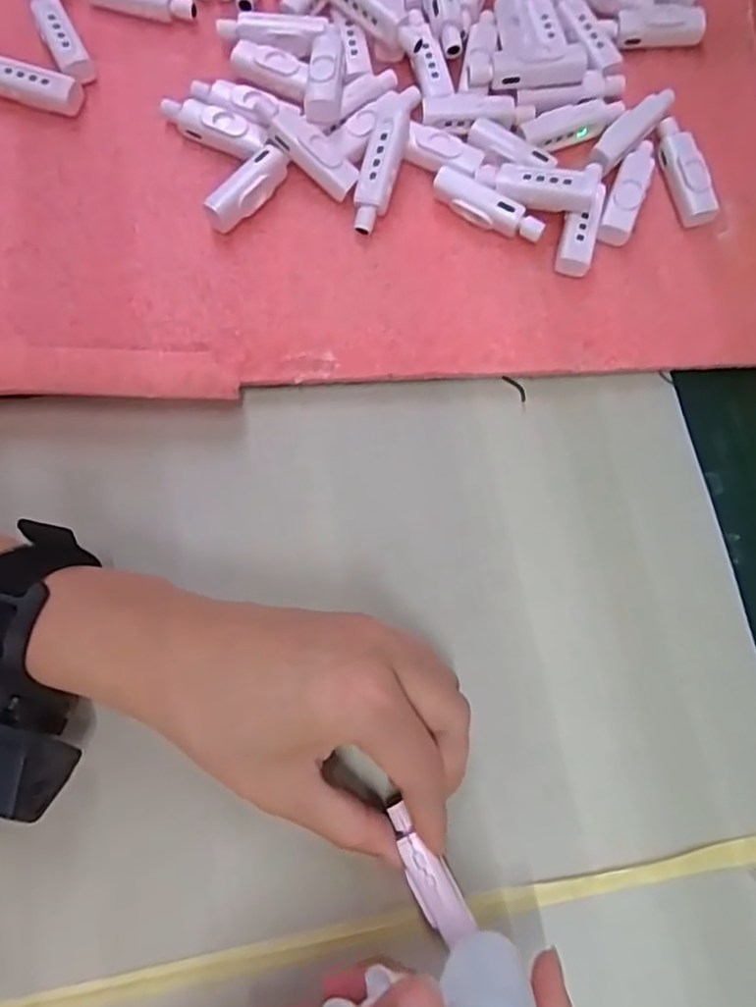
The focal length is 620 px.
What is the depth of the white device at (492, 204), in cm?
29.8
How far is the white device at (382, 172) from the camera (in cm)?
29.9
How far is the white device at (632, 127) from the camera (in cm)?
31.0
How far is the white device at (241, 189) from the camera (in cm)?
29.3
